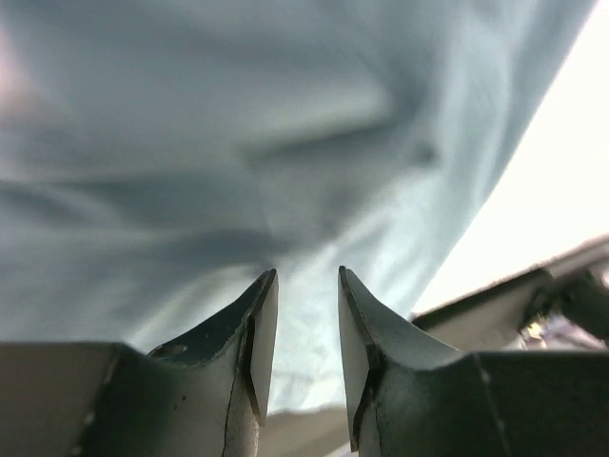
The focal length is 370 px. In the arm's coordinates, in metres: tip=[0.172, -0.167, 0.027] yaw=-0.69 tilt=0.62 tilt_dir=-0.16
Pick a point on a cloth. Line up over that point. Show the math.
Cloth: at (207, 143)
Where the gripper would land: (279, 248)
Gap right in the picture: about -0.025 m
Gap up in the picture: about 0.054 m
Picture right, in the arm's axes = (cos(yaw), sin(yaw)) = (cos(-0.69), sin(-0.69)) = (0.771, -0.637)
Picture up, in the arm's axes = (-sin(yaw), cos(yaw)) = (0.637, 0.771)
Move = gap right * picture right + gap up * picture up = -0.025 * (0.771, -0.637) + 0.054 * (0.637, 0.771) = (0.015, 0.058) m
New position = tip + move = (0.172, -0.167) + (0.015, 0.058) = (0.187, -0.109) m
Distance to move = sqrt(0.015^2 + 0.058^2) = 0.060 m
Lined up to begin with (within 0.02 m)? 0.060 >= 0.02, so no
